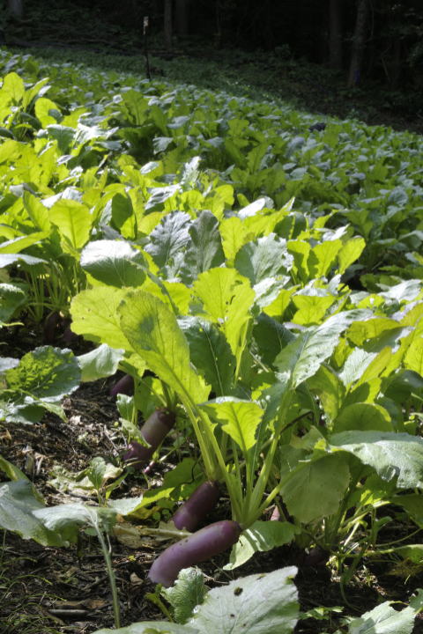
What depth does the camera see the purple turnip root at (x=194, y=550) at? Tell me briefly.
The purple turnip root at (x=194, y=550) lies at roughly 1.25 meters from the camera.

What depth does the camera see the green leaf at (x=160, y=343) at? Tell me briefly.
The green leaf at (x=160, y=343) lies at roughly 1.23 meters from the camera.

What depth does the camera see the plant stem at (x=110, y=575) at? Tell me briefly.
The plant stem at (x=110, y=575) lies at roughly 1.09 meters from the camera.

